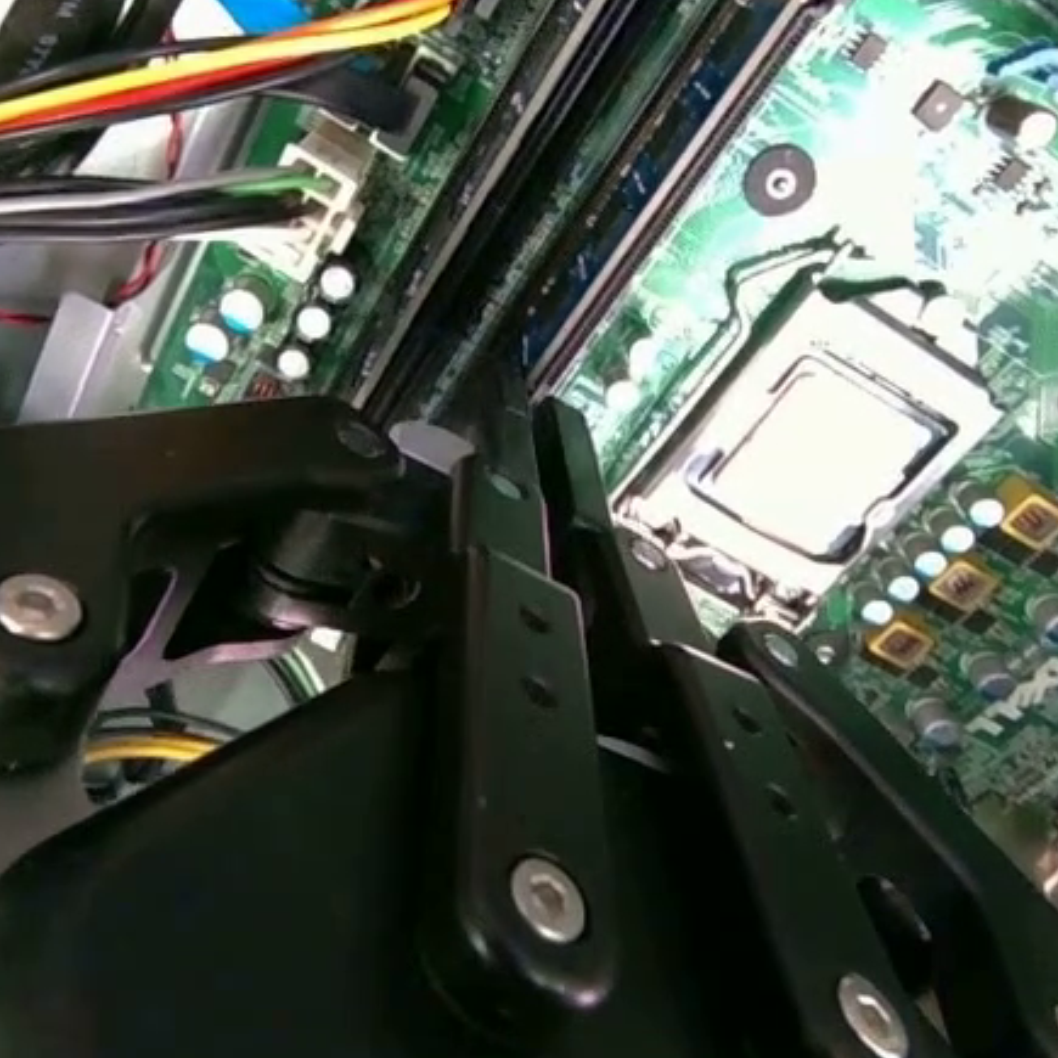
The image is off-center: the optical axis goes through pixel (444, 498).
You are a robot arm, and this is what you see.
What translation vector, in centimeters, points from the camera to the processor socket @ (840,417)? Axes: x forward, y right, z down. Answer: (17.9, 7.4, -1.5)
